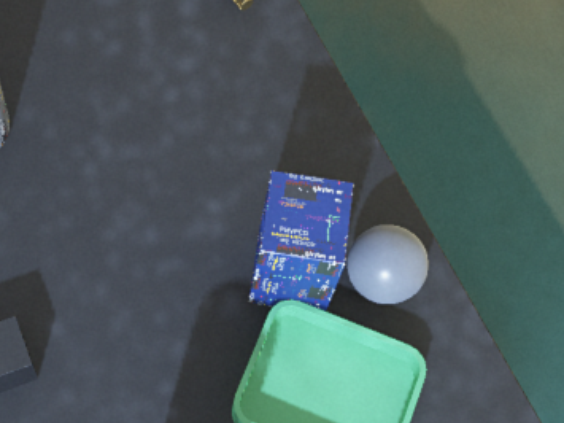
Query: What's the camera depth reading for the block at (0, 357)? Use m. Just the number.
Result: 0.861
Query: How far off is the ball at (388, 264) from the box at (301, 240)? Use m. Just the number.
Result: 0.095
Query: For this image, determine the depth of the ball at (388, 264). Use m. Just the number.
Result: 0.907
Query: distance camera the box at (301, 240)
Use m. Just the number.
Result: 0.848
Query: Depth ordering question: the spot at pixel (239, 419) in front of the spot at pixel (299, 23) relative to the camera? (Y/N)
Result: Y.
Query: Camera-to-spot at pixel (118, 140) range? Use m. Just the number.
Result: 1.001
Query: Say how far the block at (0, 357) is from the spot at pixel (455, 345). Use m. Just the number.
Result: 0.381
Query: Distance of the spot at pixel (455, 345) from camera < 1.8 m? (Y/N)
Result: Y.
